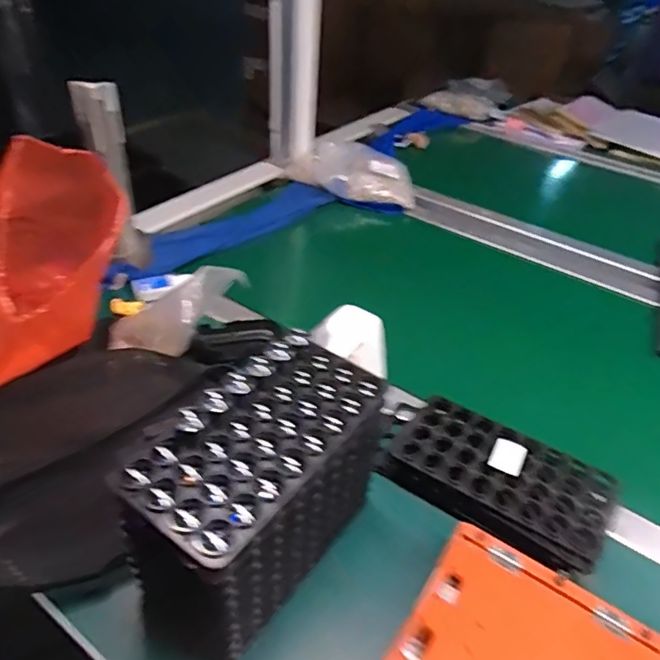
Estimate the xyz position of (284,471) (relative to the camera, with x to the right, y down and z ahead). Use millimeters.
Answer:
(-31, 94, 368)

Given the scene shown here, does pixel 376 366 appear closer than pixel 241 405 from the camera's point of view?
No

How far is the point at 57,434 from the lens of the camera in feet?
1.72

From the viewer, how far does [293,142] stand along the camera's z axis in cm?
112.8

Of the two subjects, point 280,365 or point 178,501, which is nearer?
point 178,501

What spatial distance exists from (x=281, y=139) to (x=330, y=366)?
81.6 centimetres

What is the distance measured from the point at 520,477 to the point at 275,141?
0.88 meters

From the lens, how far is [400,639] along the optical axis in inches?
14.53

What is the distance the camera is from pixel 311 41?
101.7 centimetres

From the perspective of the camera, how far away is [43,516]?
1.579 ft

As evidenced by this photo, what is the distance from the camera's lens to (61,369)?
0.57 metres

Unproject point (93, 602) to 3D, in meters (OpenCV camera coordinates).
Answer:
(-0.188, 0.217, 0.437)

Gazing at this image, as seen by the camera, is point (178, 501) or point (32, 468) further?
point (32, 468)

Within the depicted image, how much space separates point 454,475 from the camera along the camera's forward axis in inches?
20.24

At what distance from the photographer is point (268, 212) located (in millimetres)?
972

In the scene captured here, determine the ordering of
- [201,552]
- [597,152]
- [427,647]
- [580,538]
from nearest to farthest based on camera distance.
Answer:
[201,552]
[427,647]
[580,538]
[597,152]

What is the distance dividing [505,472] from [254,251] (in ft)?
1.90

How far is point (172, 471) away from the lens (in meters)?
0.36

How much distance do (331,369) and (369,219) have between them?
2.019 feet

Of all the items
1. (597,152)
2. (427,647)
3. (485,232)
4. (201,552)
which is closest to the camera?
(201,552)

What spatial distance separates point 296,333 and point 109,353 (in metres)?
0.25

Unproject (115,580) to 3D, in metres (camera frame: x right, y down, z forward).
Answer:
(-0.173, 0.203, 0.444)

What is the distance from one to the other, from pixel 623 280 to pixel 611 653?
621 millimetres
